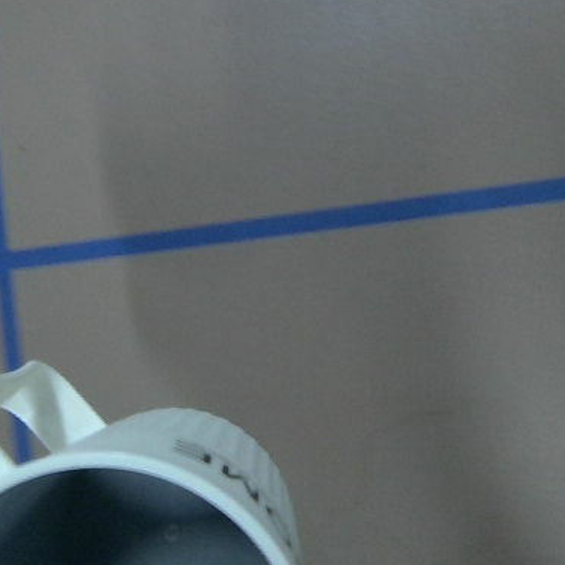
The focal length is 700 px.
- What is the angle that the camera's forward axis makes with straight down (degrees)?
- about 11 degrees
